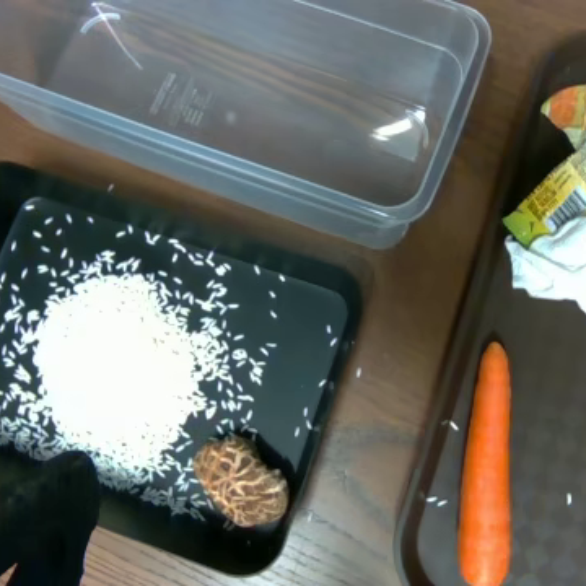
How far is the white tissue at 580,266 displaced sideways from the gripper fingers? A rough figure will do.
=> 142 millimetres right
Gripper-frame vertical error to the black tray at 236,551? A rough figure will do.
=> 210 millimetres down
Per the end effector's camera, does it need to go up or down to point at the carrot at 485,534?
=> down
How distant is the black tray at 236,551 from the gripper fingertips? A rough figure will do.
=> 267 millimetres
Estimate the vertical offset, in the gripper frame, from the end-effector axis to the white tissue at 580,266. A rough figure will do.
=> 56 millimetres down
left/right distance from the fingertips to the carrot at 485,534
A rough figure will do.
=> 77 millimetres right
